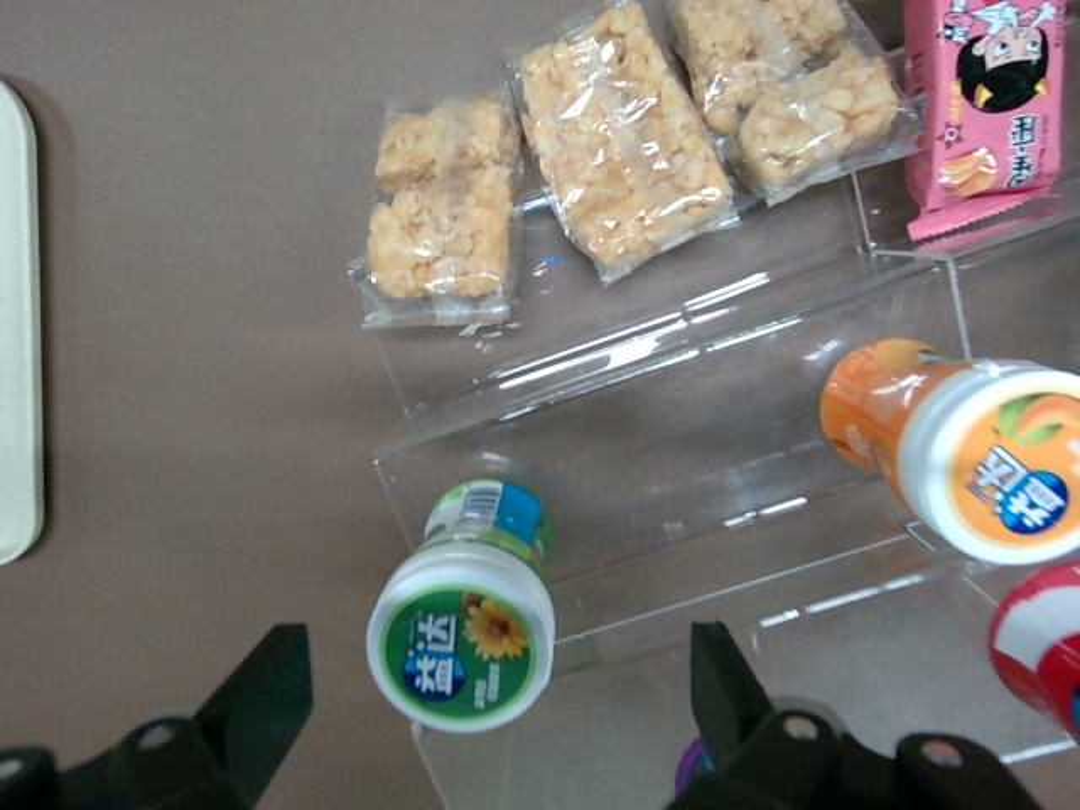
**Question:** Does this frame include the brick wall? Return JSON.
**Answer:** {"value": false}

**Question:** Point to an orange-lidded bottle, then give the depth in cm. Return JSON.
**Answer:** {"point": [961, 446], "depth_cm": 17.1}

